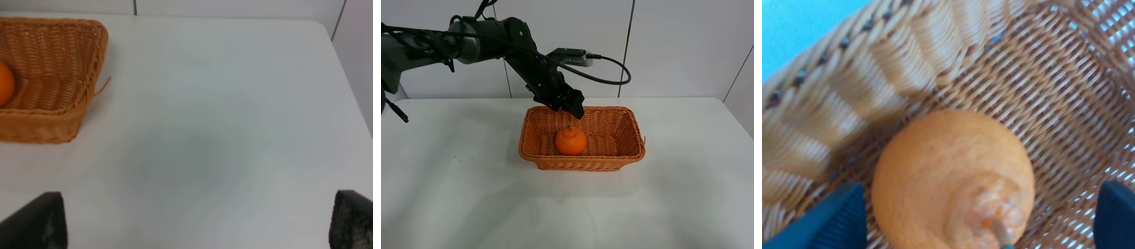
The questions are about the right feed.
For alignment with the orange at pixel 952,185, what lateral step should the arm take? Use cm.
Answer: 1.0 centimetres to the left, roughly.
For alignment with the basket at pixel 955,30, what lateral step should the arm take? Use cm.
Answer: 1.1 centimetres to the left, roughly.
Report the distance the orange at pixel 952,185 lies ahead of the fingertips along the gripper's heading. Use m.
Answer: The orange at pixel 952,185 is 0.036 metres ahead.
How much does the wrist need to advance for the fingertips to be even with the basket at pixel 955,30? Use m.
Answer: 0.095 metres ahead.
